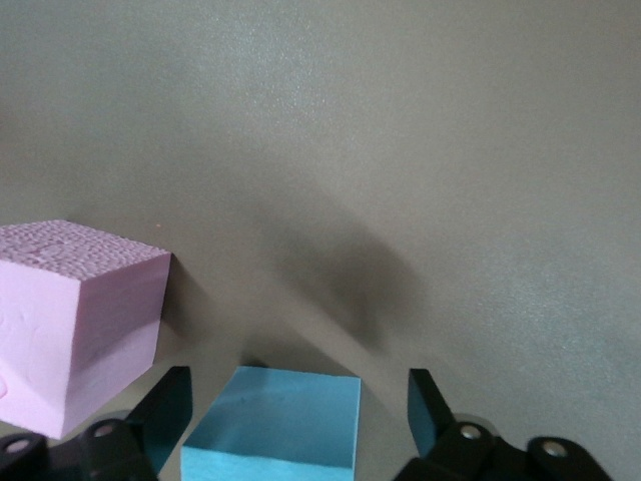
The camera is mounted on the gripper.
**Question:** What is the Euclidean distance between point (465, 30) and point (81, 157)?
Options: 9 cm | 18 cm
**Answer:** 18 cm

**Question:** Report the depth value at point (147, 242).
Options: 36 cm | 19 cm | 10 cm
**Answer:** 19 cm

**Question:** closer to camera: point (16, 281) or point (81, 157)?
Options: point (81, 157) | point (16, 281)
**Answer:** point (16, 281)

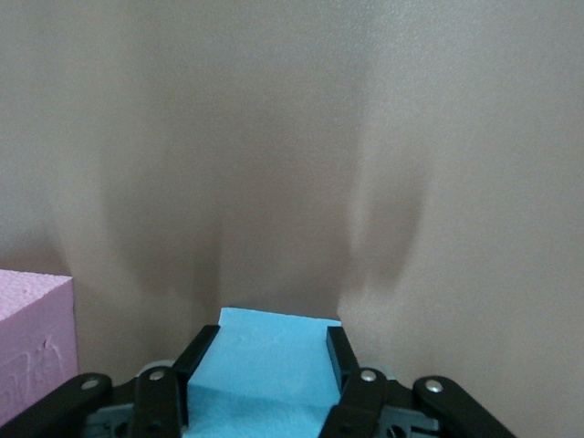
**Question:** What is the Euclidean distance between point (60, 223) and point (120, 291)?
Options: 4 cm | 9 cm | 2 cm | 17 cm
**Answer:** 4 cm

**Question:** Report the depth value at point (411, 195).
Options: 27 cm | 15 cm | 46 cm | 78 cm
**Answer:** 15 cm

